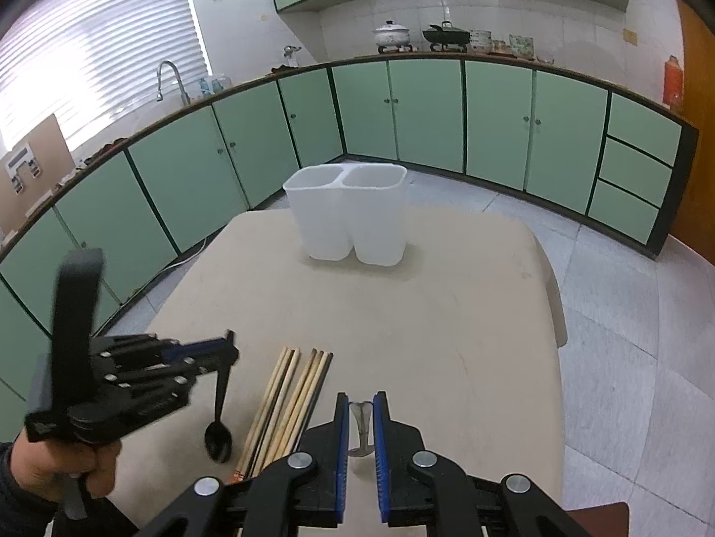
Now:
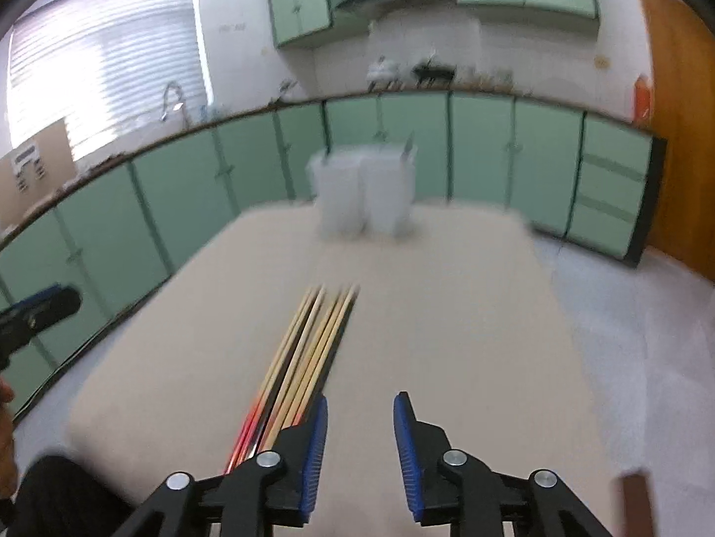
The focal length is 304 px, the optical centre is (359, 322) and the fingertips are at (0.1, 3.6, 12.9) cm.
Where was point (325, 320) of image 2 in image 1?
[303, 376]
